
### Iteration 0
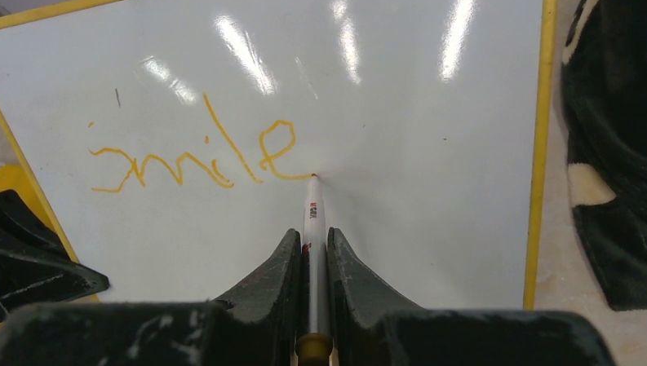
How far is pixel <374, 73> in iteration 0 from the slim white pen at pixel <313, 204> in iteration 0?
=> Going straight from pixel <374, 73> in iteration 0 to the slim white pen at pixel <313, 204> in iteration 0 covers 7.7 centimetres.

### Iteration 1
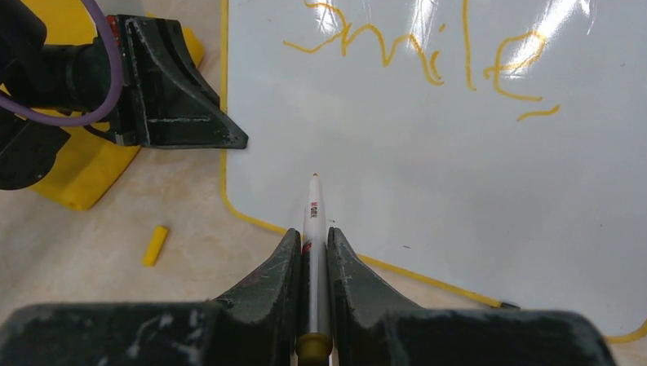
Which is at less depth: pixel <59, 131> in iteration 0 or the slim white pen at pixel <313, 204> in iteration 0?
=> Weighing pixel <59, 131> in iteration 0 against the slim white pen at pixel <313, 204> in iteration 0 for camera distance, the nearer is the slim white pen at pixel <313, 204> in iteration 0.

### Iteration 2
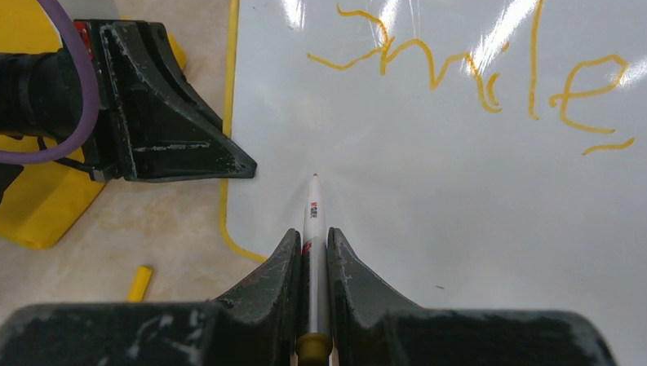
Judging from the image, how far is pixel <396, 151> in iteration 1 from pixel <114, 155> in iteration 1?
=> The real-world distance between pixel <396, 151> in iteration 1 and pixel <114, 155> in iteration 1 is approximately 31.0 centimetres.
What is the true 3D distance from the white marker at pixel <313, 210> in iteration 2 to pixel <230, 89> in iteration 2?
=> The direct distance between the white marker at pixel <313, 210> in iteration 2 and pixel <230, 89> in iteration 2 works out to 11.0 centimetres.
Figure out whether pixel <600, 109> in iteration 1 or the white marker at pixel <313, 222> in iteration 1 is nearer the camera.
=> In the comparison between the white marker at pixel <313, 222> in iteration 1 and pixel <600, 109> in iteration 1, the closer to the camera is the white marker at pixel <313, 222> in iteration 1.
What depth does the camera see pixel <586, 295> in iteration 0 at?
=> Looking through the camera, pixel <586, 295> in iteration 0 is about 28.6 centimetres away.
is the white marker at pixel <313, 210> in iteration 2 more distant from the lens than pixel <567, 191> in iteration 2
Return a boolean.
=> False
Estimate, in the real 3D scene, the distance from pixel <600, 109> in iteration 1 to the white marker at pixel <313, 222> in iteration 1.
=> Between pixel <600, 109> in iteration 1 and the white marker at pixel <313, 222> in iteration 1, the distance is 18.0 centimetres.
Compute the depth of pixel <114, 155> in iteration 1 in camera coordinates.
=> The photo places pixel <114, 155> in iteration 1 at a depth of 38.4 centimetres.
